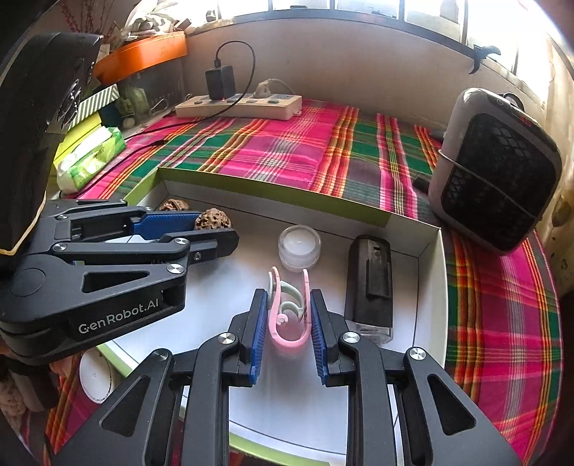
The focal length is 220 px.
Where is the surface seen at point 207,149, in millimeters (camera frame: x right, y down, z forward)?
(-101, -118, 256)

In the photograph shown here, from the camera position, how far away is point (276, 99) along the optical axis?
31.2cm

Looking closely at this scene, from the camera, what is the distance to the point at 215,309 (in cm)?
12.9

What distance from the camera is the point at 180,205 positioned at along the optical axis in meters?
0.16

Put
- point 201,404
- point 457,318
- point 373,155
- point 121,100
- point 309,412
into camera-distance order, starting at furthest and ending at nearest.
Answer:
1. point 121,100
2. point 373,155
3. point 457,318
4. point 309,412
5. point 201,404

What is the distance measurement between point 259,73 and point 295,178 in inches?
14.88

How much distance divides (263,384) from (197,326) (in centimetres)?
5.4

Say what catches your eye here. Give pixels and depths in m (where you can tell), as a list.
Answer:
- grey heater (494, 168)
- small clear jar (299, 247)
- black block (369, 280): 0.115 m

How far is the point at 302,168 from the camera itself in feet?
0.72

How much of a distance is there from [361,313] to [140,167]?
311 mm

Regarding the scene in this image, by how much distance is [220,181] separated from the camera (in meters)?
0.16

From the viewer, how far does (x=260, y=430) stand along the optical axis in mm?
84

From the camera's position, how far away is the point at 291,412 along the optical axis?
9.1 centimetres

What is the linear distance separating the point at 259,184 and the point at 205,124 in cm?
26.1

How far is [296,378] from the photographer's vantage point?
103 mm

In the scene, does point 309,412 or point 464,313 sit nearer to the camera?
point 309,412

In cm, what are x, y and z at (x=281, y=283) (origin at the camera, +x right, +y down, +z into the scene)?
(-0.2, 2.3, 11.9)

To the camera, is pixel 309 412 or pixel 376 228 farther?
pixel 376 228
